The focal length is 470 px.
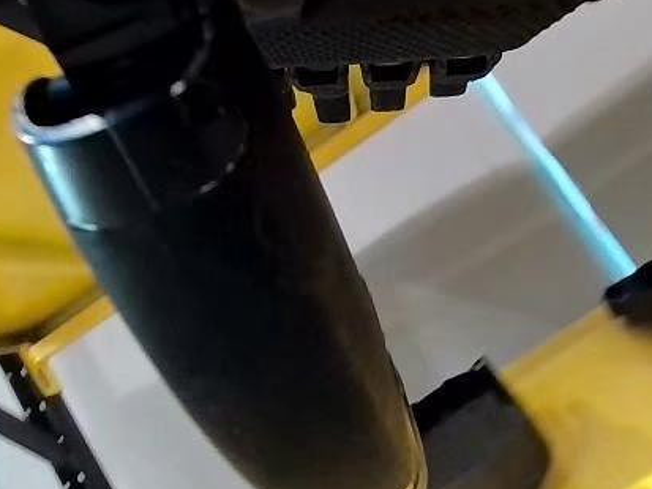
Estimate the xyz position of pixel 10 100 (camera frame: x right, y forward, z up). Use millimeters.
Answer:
(-147, 226, 68)

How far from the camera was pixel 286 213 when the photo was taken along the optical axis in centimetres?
5.9

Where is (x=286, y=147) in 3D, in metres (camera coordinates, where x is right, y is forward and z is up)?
(-0.005, 0.058, 0.012)

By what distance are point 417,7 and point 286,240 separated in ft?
0.104

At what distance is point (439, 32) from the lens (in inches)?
2.43

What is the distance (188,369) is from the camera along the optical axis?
0.207 feet

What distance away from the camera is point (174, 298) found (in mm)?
58

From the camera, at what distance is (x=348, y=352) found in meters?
0.069

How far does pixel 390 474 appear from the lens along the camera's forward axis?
0.271ft

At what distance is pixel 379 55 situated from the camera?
68mm

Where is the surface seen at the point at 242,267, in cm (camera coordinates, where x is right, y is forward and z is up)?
(-1.0, 5.8, -0.3)

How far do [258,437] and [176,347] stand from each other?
19 millimetres

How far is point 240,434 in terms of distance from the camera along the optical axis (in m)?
0.069

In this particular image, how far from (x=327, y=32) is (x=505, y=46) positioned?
0.027 metres

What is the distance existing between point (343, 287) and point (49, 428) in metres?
0.794

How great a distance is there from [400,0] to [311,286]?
0.036 meters

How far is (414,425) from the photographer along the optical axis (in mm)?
100

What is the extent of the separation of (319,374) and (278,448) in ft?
0.045
